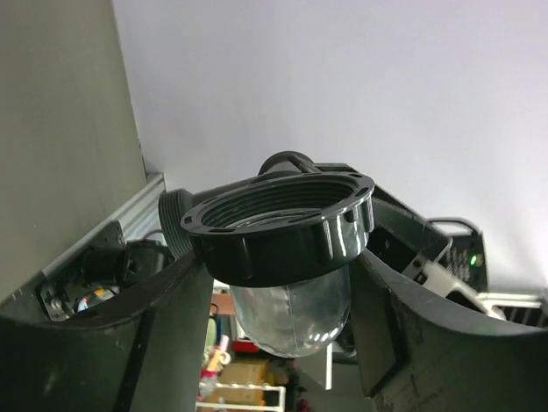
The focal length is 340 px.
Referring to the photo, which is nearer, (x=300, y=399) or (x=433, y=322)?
(x=433, y=322)

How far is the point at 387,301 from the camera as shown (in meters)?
0.085

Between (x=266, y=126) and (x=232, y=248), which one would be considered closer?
(x=232, y=248)

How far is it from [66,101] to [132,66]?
0.222 meters

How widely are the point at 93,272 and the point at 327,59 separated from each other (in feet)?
1.789

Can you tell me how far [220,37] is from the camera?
2.117 feet

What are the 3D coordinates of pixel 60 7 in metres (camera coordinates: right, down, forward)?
(-0.302, -0.280, 0.481)

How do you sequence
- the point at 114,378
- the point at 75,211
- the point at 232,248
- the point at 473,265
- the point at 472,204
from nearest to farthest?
the point at 114,378
the point at 232,248
the point at 473,265
the point at 75,211
the point at 472,204

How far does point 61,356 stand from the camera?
0.162 feet

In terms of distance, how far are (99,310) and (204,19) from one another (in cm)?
67.5

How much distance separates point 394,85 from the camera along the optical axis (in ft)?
2.126

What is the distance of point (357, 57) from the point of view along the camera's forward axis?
0.635 meters

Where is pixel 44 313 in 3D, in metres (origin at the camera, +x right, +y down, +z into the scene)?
(-0.312, 0.145, 0.463)

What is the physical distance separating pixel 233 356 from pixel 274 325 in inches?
171.09

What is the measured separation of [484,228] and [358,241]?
790mm

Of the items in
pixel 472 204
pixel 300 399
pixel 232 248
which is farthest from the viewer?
pixel 300 399

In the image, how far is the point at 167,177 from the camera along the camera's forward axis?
78.8cm

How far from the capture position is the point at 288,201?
0.491 feet

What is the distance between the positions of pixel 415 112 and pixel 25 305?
70.7 cm

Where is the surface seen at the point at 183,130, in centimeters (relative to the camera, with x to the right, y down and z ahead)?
(-19.2, -16.1, 73.1)

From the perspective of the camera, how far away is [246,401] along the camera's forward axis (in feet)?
10.997

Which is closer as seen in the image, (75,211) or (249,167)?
(75,211)

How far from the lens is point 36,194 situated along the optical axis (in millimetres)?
450
